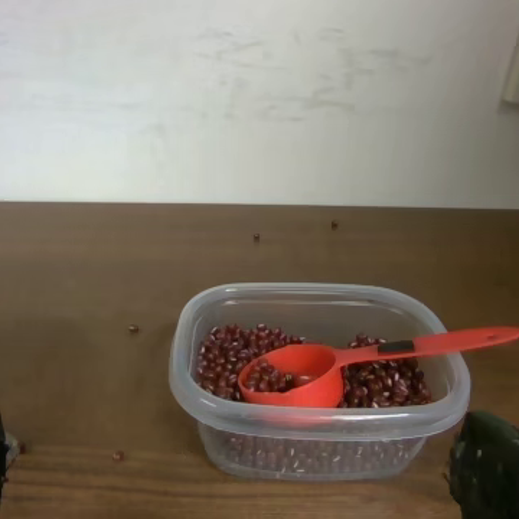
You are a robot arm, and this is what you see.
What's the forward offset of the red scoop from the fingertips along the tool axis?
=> Roughly 5.4 inches.
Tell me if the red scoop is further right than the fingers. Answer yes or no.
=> yes
